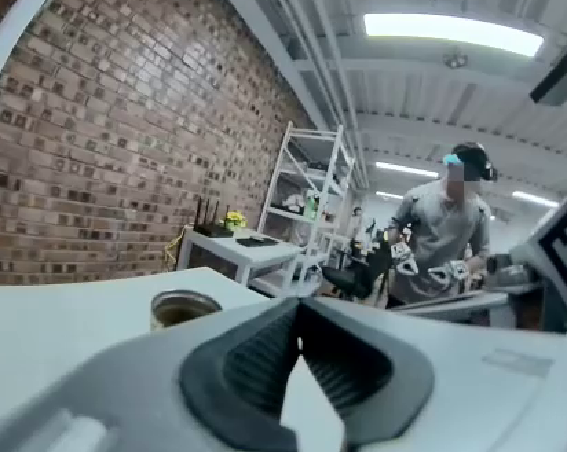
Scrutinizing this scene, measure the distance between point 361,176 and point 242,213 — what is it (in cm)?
324.6

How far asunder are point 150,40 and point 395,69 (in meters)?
1.84

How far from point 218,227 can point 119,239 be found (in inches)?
24.32

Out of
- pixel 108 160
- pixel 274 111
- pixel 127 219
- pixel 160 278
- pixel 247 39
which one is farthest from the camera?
pixel 274 111

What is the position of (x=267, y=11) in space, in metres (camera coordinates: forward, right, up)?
(1.330, -0.163, 2.015)

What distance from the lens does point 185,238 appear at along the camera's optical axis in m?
1.28

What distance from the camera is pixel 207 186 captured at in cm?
136.6

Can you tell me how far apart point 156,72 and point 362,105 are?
9.067 ft

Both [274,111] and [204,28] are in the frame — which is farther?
[274,111]

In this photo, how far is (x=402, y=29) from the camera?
2.611 ft

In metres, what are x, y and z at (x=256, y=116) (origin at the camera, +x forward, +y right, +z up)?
(1.560, -0.229, 0.916)

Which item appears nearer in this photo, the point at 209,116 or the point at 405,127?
the point at 209,116

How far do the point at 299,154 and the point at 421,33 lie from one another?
5.831ft

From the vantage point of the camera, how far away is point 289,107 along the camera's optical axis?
1932 mm

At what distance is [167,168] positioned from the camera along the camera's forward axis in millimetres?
1062

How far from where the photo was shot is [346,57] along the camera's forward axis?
1.43m

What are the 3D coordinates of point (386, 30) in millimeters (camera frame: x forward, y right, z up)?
(854, 646, 1192)

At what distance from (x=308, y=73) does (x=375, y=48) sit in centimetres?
91.0

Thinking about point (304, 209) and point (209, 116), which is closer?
point (209, 116)

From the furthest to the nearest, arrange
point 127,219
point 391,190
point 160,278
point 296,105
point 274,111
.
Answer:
1. point 391,190
2. point 296,105
3. point 274,111
4. point 127,219
5. point 160,278

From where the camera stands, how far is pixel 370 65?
4.591 ft

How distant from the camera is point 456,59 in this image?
853 millimetres

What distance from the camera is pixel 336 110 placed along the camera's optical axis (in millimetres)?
2488
